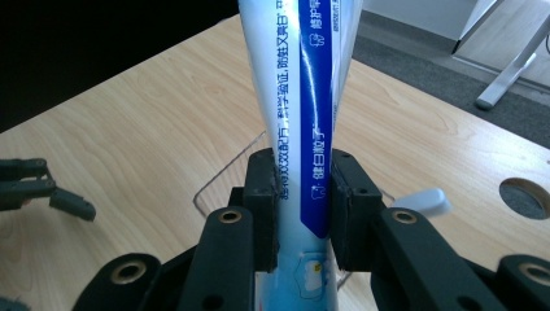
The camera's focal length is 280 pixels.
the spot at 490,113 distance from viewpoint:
115.9 cm
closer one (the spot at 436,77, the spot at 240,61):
the spot at 240,61
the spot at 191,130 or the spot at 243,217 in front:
the spot at 243,217
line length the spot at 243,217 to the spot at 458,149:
34.8 cm
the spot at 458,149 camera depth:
33.3 cm
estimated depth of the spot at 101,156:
36.8 cm
